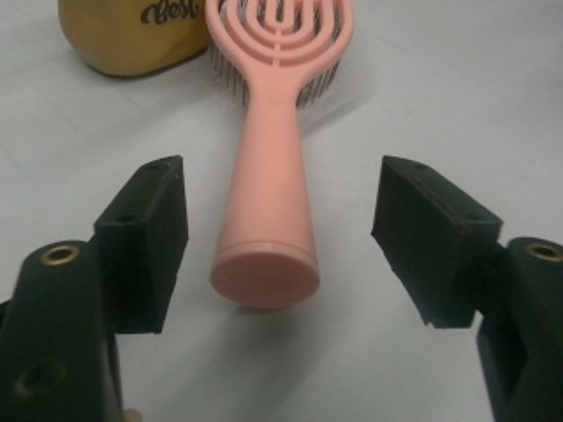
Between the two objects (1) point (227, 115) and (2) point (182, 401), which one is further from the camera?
(1) point (227, 115)

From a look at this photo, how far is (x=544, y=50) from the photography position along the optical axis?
10.05 inches

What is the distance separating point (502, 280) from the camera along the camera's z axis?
7.5cm

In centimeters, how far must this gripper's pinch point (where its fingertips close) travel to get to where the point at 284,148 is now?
2.5

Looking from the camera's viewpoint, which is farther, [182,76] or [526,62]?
[526,62]

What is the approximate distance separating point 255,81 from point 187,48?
6.4cm

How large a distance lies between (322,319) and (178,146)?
10.0 cm

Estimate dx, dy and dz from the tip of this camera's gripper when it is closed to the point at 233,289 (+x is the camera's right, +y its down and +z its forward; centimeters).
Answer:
(-1.3, 2.7, 0.0)

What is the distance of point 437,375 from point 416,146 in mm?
106

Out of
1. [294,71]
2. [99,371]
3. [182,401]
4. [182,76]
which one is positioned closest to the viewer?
[99,371]

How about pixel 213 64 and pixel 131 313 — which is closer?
pixel 131 313

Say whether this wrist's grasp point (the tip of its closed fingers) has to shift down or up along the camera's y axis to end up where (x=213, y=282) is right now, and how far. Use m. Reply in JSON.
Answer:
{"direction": "down", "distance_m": 0.023}

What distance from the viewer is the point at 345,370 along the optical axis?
11.9 cm

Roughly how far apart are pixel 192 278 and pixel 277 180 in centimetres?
5.0

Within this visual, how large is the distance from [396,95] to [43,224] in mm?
182

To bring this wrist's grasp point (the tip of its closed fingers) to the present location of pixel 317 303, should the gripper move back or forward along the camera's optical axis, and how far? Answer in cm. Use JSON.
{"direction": "forward", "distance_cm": 2.4}

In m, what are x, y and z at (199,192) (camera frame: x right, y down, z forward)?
(-0.034, -0.008, 0.157)

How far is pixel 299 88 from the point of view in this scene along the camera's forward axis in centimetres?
16.9

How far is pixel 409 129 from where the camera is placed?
7.63 inches

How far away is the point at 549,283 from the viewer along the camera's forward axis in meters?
0.067

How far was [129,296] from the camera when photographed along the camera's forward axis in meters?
0.076

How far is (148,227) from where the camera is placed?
7.4 cm

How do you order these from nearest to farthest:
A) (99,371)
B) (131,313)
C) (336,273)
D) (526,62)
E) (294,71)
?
(99,371), (131,313), (336,273), (294,71), (526,62)

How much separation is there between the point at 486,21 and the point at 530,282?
273mm

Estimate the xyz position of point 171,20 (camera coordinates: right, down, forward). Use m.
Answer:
(-0.054, -0.094, 0.186)

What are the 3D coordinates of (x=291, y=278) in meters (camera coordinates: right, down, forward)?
(0.002, 0.018, 0.102)

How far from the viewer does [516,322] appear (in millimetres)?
68
